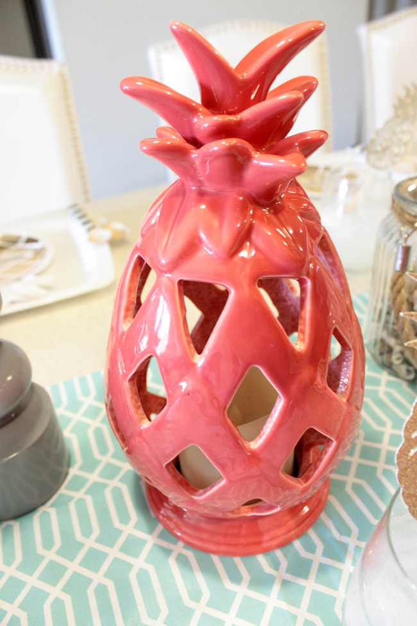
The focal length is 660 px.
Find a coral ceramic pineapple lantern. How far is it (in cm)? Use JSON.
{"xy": [247, 314], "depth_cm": 39.2}
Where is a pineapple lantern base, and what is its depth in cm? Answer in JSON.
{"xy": [237, 526], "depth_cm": 47.7}
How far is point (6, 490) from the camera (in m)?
0.49
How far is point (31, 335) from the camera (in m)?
0.71
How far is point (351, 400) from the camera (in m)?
0.44
